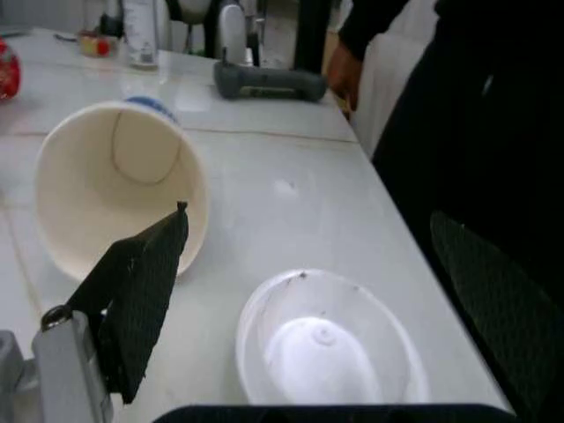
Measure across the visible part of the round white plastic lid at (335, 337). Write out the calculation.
Actual size ~ 10.2 cm
Edge pixels: (235, 337), (410, 337)
Apparent size = 410 - 235 = 175 px
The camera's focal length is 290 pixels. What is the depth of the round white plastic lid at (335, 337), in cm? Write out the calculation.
Depth = focal length * actual size / apparent size = 290 * 10.2 / 175 = 16.9 cm
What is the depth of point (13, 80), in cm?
33.8
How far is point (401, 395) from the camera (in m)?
0.147
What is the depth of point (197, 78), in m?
0.562
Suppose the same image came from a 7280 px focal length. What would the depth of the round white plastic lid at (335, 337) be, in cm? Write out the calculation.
Depth = focal length * actual size / apparent size = 7280 * 10.2 / 175 = 424.3 cm
